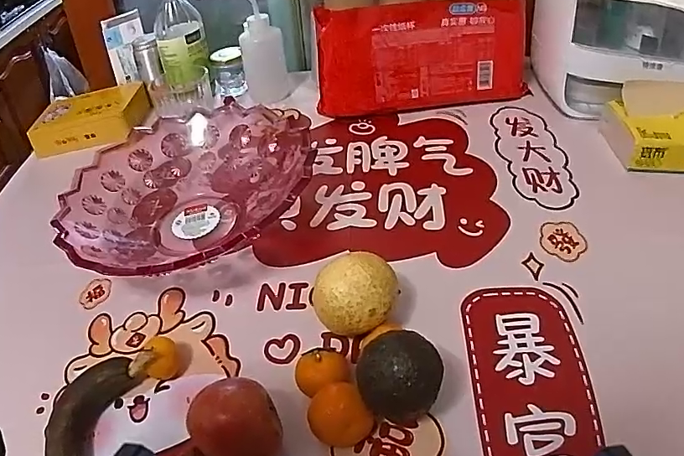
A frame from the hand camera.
Judging by true size rather than image size, which is smaller: the yellow tissue box seen at <662, 129> or the dark avocado? Answer in JSON. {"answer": "dark avocado"}
which way would the yellow tissue box seen at <662, 129> have to go, left or right, to be in the middle of the frame horizontally? Answer in JSON. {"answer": "left"}
The dark avocado doesn't move. Which way, right or left, does the yellow tissue box seen at <662, 129> need to travel in the image to reach it? Answer in JSON. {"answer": "left"}
Can you tell whether the yellow tissue box seen at <662, 129> is farther from the camera or closer to it than the dark avocado? Answer in JSON. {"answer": "farther"}
The dark avocado doesn't move. Which direction in the frame, up or down, does the yellow tissue box seen at <662, 129> have to travel to reach it? Answer in JSON. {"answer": "down"}
